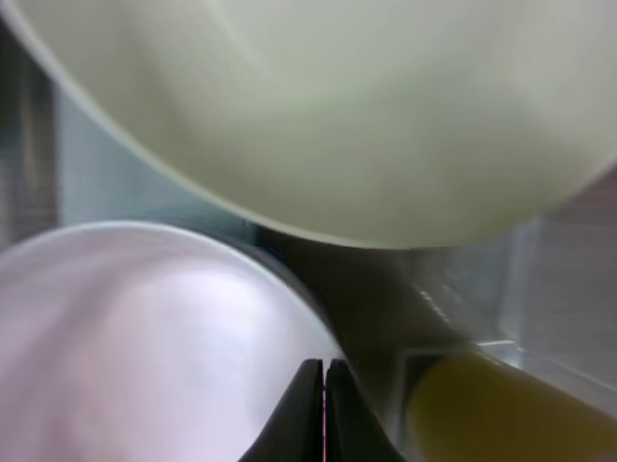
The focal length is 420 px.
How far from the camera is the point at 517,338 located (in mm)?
216

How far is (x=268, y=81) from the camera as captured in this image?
142 millimetres

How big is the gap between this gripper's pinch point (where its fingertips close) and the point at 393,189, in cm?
6.6

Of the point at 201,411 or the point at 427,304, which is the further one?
the point at 427,304

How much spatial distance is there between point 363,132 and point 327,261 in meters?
0.062

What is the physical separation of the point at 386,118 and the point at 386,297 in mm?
85

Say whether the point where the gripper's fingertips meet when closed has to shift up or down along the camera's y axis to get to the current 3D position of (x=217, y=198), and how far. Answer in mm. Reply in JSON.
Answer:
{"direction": "up", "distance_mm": 42}

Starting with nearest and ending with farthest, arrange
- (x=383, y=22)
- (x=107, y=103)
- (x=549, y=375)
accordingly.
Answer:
1. (x=107, y=103)
2. (x=383, y=22)
3. (x=549, y=375)

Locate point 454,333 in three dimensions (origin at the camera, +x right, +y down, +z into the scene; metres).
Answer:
(0.074, 0.052, 0.207)

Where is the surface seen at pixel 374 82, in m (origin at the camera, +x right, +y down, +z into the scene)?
(0.024, -0.053, 0.149)

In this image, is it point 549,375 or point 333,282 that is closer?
point 333,282

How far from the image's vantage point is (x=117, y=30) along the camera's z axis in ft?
0.385

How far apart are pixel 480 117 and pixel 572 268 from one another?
0.123m

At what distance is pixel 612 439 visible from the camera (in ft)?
0.391

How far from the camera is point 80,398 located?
164 millimetres

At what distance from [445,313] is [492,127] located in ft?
0.322

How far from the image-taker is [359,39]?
0.478ft

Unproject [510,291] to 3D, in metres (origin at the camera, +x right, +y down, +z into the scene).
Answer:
(0.105, 0.032, 0.211)

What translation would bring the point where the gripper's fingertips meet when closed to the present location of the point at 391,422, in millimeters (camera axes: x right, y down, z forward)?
(38, 63, 112)

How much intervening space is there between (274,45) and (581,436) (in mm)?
159

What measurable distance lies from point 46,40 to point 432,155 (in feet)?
0.373

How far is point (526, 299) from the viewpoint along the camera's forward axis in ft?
0.701

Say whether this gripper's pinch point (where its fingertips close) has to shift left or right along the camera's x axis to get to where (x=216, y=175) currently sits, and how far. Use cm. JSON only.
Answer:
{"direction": "left", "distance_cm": 2.8}

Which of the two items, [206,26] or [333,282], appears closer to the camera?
[206,26]

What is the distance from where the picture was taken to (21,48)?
0.488ft

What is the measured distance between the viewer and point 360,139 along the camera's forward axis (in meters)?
0.148

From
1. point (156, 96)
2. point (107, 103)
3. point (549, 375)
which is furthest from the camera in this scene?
point (549, 375)
